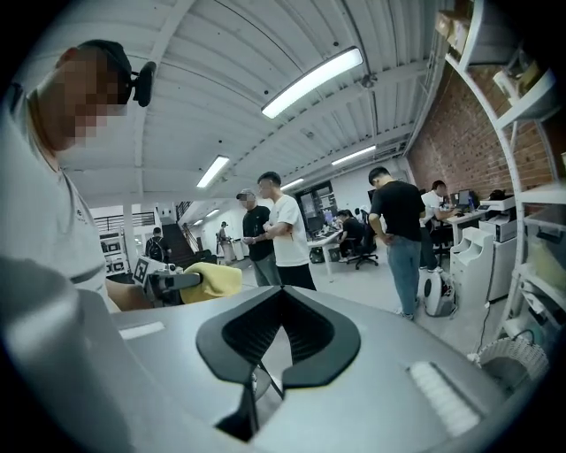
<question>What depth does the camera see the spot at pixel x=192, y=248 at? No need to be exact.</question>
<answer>589 cm, roughly.</answer>
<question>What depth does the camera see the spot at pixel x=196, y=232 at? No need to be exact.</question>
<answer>598 cm, roughly.</answer>
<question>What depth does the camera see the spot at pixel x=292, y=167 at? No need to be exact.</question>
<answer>397 cm, roughly.</answer>
